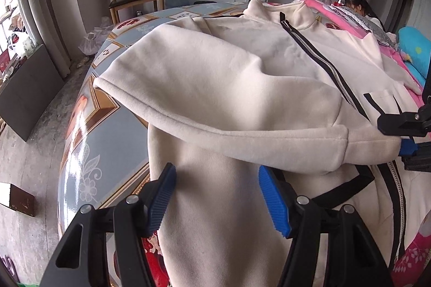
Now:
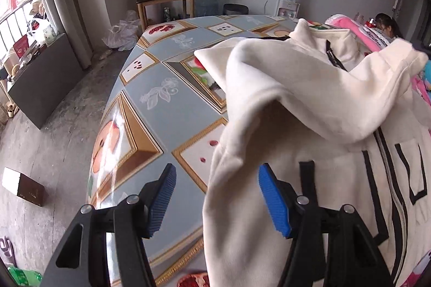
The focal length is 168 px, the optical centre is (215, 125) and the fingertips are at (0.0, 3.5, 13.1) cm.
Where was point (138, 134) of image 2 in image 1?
[101, 97]
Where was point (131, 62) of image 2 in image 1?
[101, 52]
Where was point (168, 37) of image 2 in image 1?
[133, 28]
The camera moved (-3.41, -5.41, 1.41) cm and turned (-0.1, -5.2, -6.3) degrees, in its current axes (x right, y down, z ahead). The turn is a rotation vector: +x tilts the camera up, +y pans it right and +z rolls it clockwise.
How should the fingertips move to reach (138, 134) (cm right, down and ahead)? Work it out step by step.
Match in image 1: (101, 97)
Lens distortion: too large to triangulate
Estimated depth ≈ 15.6 cm
Right of the camera ≈ -7.7 cm
Down from the camera ≈ 0.9 cm
Offset = (right, down, depth) - fingertips = (-7.7, 0.9, 15.6) - (0.0, 3.5, 13.1) = (-7.7, -2.6, 2.5) cm
Is that point where the fingertips would close? no
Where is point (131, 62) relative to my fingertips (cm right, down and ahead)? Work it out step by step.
Match in image 1: (101, 52)
Lens distortion: too large to triangulate
Estimated depth ≈ 24.7 cm
Right of the camera ≈ -14.3 cm
Down from the camera ≈ -10.9 cm
Offset = (right, down, depth) - fingertips = (-14.3, -10.9, 24.7) - (0.0, 3.5, 13.1) = (-14.3, -14.4, 11.6) cm
Is that point where the fingertips would close? no
